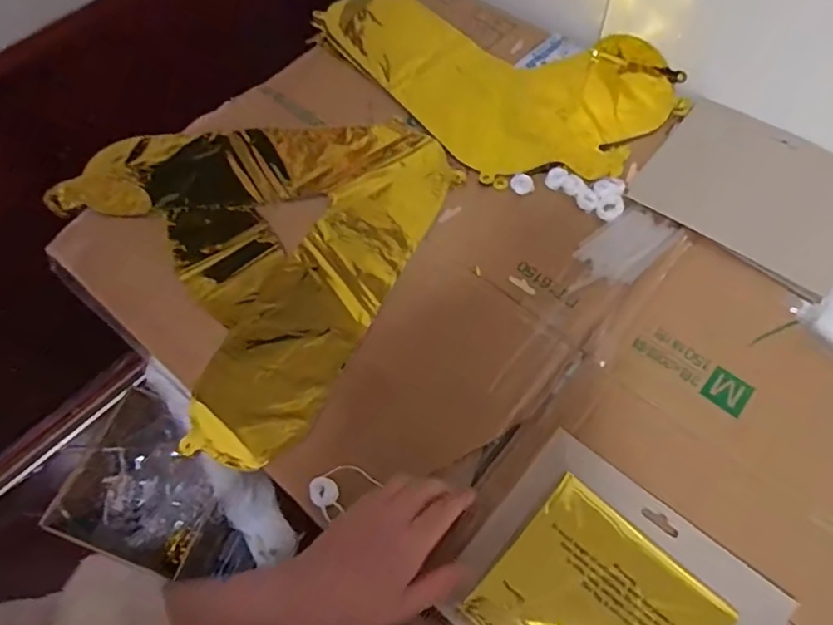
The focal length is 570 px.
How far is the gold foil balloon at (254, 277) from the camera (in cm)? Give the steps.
Edge pixels: (47, 192), (450, 190)
True span ≈ 39.8 cm
Span in the image = √((450 - 47)² + (192 - 190)²) = 403 px
Distance from the camera = focal length × true span / span in the image = 570 × 39.8 / 403 = 56.3 cm
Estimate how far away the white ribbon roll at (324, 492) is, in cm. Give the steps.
Edge pixels: (323, 475), (323, 508)
True span ≈ 2.5 cm
Span in the image = 508 - 475 = 33 px
Distance from the camera = focal length × true span / span in the image = 570 × 2.5 / 33 = 43.2 cm
